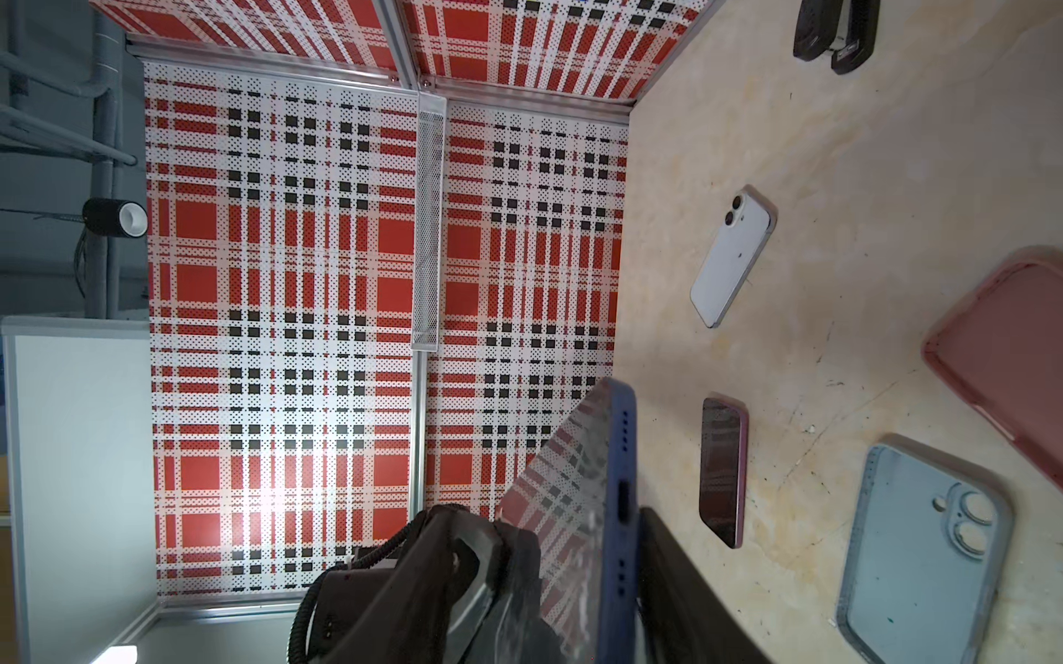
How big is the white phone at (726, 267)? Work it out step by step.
Physical size ≈ 14.6 cm
Endpoints: (701, 318), (760, 200)
Apparent size = sqrt((760 - 701)^2 + (318 - 200)^2) = 132 px
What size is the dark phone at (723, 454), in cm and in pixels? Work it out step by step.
Physical size ≈ 14.7 cm
Endpoints: (720, 538), (725, 402)
Apparent size = sqrt((725 - 720)^2 + (538 - 402)^2) = 136 px
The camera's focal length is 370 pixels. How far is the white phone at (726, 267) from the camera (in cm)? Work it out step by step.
Depth = focal length * physical size / apparent size = 370 * 14.6 / 132 = 40.9 cm
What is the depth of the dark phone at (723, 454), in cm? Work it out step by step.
Depth = focal length * physical size / apparent size = 370 * 14.7 / 136 = 40.0 cm
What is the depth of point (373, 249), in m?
0.778
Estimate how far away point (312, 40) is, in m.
0.649
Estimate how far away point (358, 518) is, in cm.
81.3
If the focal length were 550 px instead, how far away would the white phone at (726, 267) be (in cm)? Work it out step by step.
Depth = focal length * physical size / apparent size = 550 * 14.6 / 132 = 60.8 cm
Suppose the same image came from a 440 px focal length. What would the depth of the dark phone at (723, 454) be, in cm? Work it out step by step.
Depth = focal length * physical size / apparent size = 440 * 14.7 / 136 = 47.6 cm
